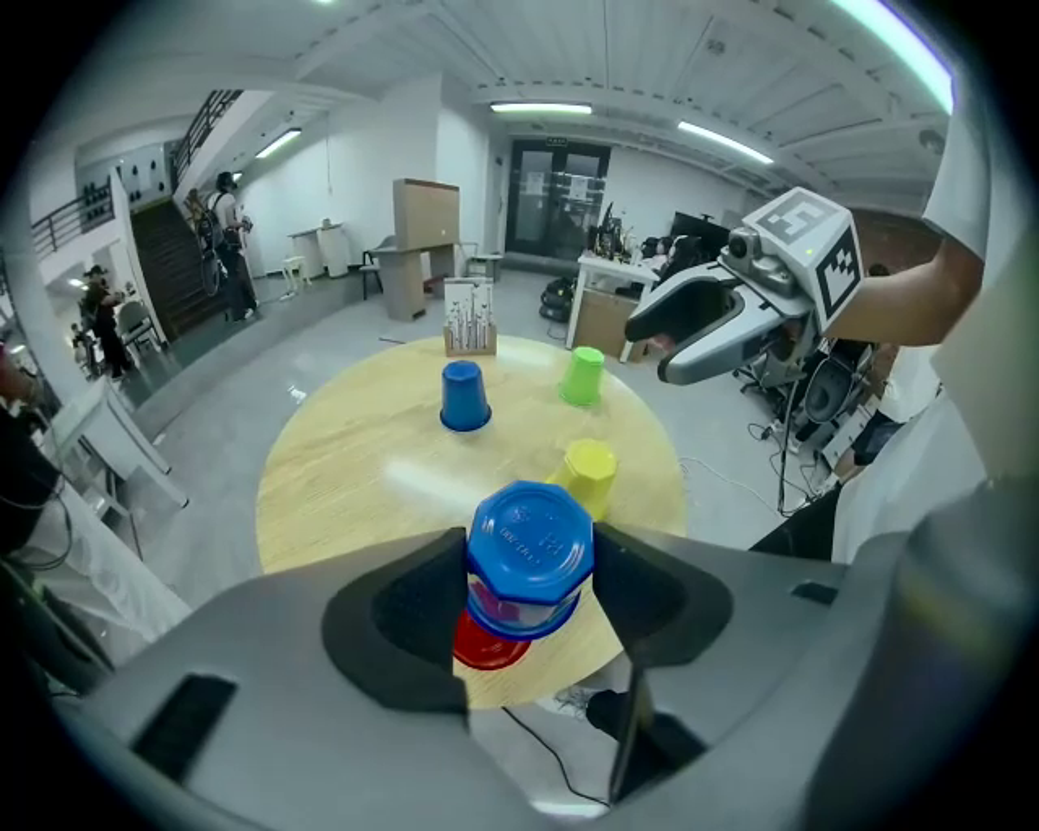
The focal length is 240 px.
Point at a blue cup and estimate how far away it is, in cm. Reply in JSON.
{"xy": [463, 411], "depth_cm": 31.0}
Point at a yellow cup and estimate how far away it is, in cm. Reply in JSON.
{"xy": [586, 474], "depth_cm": 20.1}
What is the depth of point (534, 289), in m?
3.484
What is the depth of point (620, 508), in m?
0.257
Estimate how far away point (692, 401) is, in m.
1.747
